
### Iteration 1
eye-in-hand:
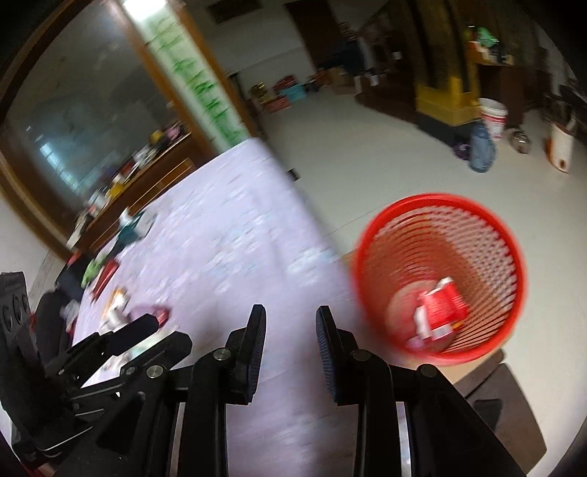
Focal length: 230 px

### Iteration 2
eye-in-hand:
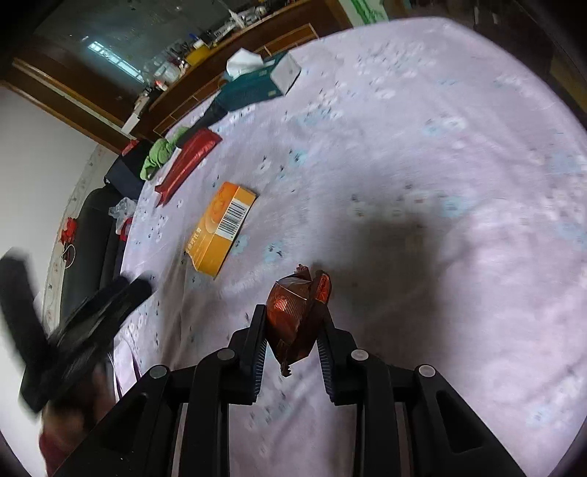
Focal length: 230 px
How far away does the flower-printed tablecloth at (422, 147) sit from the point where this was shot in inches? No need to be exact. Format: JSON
{"result_in": 6}
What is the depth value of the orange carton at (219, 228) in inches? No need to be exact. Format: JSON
{"result_in": 9}
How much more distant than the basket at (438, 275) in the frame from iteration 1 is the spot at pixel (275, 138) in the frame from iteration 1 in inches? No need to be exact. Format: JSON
{"result_in": 89}
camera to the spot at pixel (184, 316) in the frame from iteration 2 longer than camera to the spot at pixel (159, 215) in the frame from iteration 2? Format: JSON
{"result": false}
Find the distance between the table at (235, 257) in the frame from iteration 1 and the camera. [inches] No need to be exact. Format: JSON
{"result_in": 15}
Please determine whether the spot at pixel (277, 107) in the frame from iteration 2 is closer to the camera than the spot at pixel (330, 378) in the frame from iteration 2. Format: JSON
{"result": false}
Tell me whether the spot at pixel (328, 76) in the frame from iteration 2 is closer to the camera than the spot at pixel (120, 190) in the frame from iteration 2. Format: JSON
{"result": true}
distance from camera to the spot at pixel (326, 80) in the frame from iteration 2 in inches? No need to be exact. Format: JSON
{"result_in": 11}
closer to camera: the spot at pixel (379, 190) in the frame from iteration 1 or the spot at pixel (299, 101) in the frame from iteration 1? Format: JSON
{"result": "spot at pixel (379, 190) in the frame from iteration 1"}
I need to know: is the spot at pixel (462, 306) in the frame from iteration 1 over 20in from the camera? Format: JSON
{"result": false}
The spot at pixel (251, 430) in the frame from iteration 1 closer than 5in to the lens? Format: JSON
{"result": false}
